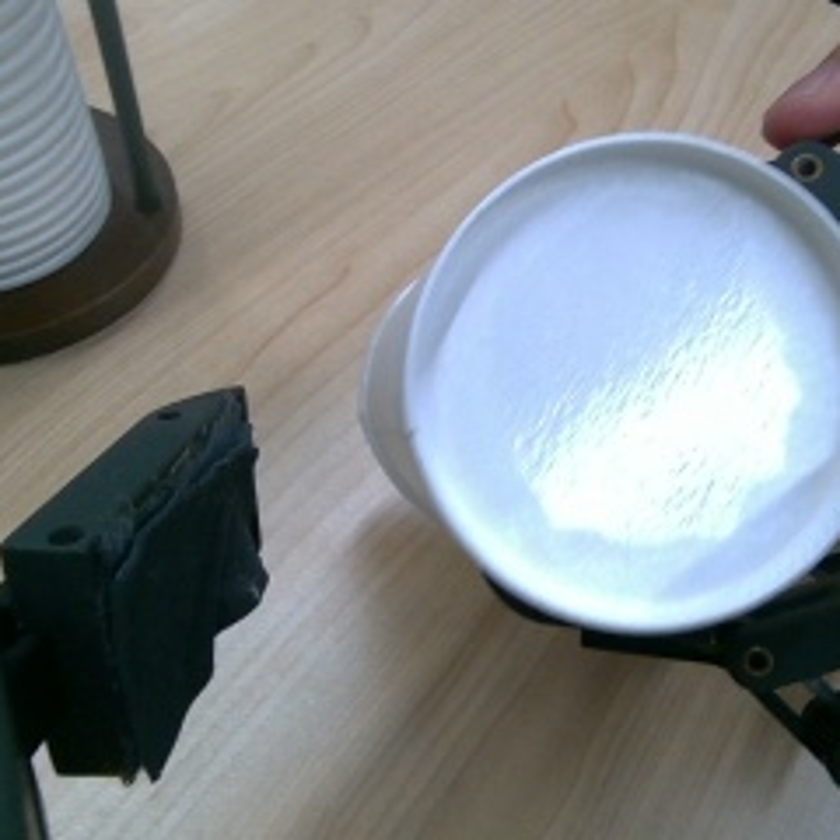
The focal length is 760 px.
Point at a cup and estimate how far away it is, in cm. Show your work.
Location: (631, 379)
Endpoints: (470, 215), (824, 554)
Size in the image = √((824 - 470)² + (554 - 215)²) = 490 px
Actual size ≈ 5.4 cm
Distance from the camera = focal length × actual size / size in the image = 760 × 5.4 / 490 = 8.4 cm
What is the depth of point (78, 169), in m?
0.20
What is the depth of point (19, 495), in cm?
18.8
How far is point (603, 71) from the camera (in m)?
0.34
